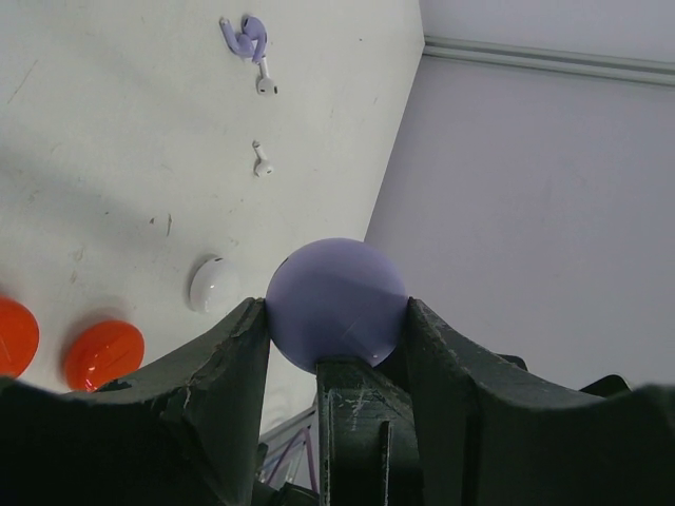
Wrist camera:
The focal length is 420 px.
1. What's the sideways correction so the jaws line up with the lilac earbud @ column 239, row 42?
(A) 7.4 cm right (B) 7.4 cm left
B
2. Tool tip moves 10 cm along its heading. Still short of the lilac earbud @ column 239, row 42 afterwards?
(A) Yes (B) No
A
